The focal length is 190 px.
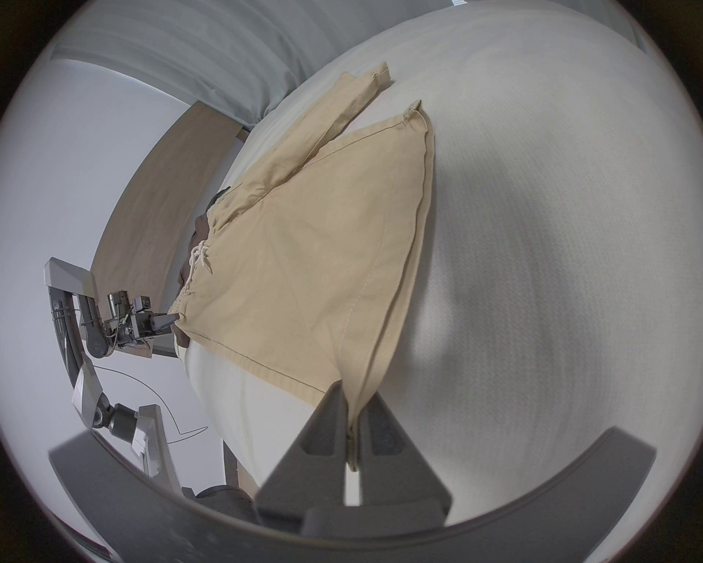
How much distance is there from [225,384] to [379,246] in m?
0.277

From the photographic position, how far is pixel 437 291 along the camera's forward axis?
0.094 metres

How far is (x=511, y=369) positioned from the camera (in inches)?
2.46

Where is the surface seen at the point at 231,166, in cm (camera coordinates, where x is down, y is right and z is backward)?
(-65.1, -66.7, -85.8)

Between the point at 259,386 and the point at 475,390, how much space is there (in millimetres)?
188

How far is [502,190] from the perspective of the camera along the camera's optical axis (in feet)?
0.269

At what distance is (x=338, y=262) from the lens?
12.9 centimetres

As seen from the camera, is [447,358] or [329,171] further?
[329,171]

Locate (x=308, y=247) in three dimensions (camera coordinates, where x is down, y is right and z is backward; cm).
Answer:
(-2.8, -3.4, -15.3)

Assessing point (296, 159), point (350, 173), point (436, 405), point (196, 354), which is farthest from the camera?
point (196, 354)

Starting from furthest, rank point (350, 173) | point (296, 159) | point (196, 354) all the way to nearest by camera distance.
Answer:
1. point (196, 354)
2. point (296, 159)
3. point (350, 173)

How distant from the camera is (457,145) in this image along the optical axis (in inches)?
4.12

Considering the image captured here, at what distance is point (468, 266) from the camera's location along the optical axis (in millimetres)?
87

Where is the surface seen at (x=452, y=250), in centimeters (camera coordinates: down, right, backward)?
(-1.7, 5.5, -9.5)

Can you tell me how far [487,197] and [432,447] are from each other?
0.444 feet

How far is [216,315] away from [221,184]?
1070mm

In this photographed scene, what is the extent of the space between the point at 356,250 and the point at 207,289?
0.314m

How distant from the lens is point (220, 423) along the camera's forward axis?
8.18 inches

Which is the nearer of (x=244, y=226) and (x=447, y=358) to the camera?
(x=447, y=358)

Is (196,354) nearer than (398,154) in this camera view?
No

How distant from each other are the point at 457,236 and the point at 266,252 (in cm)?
18.6

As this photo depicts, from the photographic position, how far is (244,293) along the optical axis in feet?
0.684

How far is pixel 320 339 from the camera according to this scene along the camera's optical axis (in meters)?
0.122
